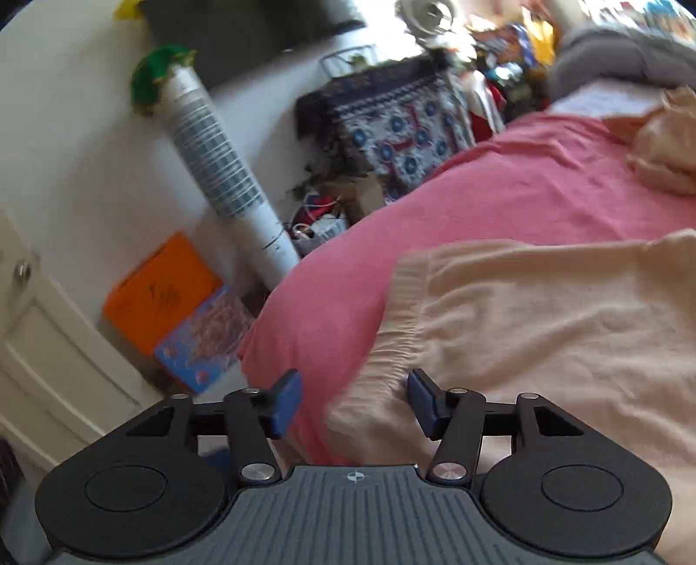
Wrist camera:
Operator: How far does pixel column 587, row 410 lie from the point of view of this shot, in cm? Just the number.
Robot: 13.3
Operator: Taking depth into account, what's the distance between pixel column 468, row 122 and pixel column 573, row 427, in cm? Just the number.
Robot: 160.5
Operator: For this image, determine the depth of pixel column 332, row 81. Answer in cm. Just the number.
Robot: 104.6
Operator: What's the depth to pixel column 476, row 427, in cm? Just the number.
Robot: 7.4
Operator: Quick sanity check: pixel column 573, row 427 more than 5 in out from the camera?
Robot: No.
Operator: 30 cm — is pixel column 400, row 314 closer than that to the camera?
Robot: Yes.
